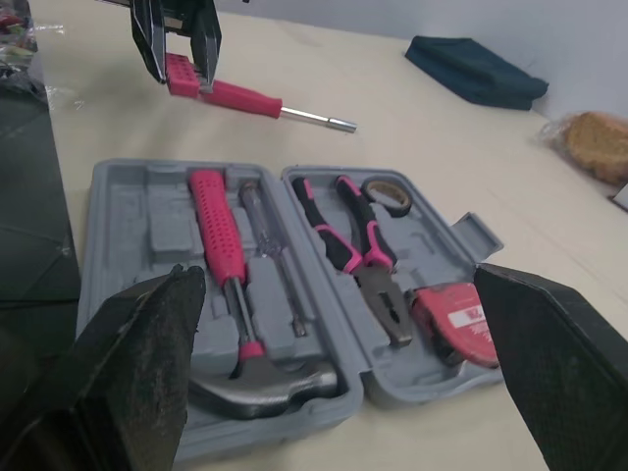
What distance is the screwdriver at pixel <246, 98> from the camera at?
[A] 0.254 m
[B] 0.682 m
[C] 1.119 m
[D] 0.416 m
[D]
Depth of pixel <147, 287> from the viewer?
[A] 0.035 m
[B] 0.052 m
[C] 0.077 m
[C]
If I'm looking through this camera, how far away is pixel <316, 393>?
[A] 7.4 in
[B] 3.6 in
[A]
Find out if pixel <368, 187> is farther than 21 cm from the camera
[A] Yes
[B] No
[A]
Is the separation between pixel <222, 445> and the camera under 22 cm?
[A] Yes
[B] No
[A]
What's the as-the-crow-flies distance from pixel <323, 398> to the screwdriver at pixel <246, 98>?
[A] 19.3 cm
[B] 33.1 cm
[B]
